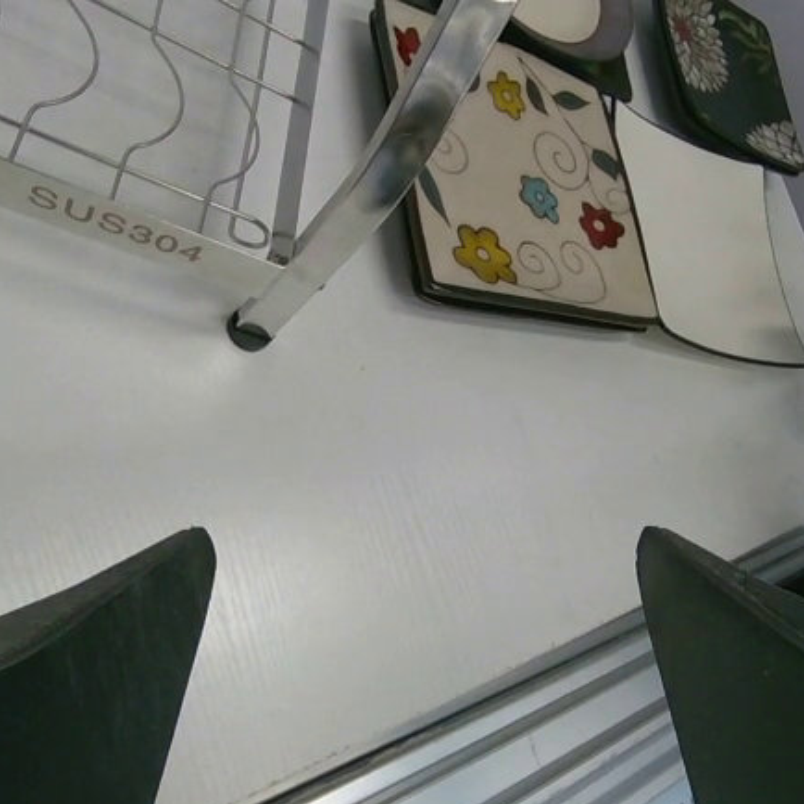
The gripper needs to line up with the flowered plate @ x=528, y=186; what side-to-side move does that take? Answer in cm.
right 6.9
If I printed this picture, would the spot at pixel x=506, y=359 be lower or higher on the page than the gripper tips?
higher
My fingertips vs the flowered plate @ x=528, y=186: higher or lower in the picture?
lower
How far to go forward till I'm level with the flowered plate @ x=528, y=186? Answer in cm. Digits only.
38.1
